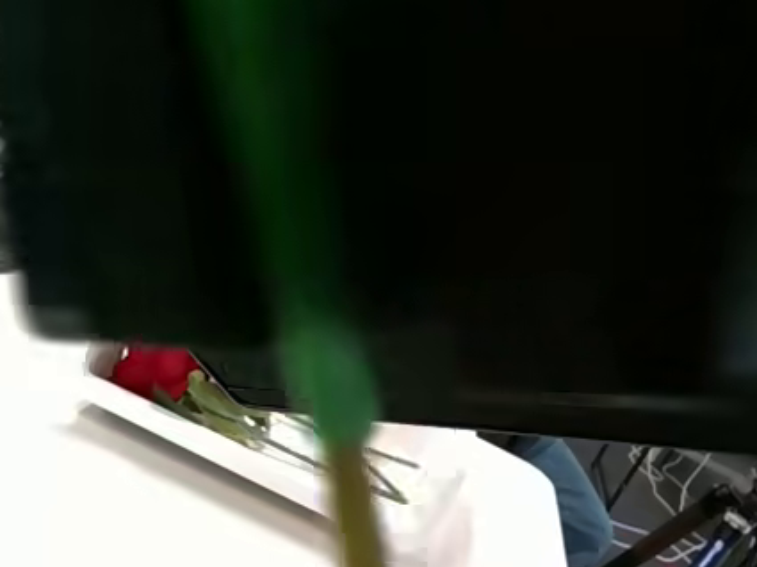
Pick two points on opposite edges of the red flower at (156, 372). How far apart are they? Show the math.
Physical size ≈ 6.8 cm
Edges: (114, 368), (188, 376)
Size in pixels = sqrt((188 - 114)^2 + (376 - 368)^2) = 74 px
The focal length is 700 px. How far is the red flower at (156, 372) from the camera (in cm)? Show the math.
Depth = focal length * physical size / size in pixels = 700 * 6.8 / 74 = 64.3 cm
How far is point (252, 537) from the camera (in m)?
0.582
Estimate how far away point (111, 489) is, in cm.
55.2
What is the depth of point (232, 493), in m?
0.626
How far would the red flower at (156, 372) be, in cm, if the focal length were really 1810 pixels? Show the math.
Depth = focal length * physical size / size in pixels = 1810 * 6.8 / 74 = 166.3 cm
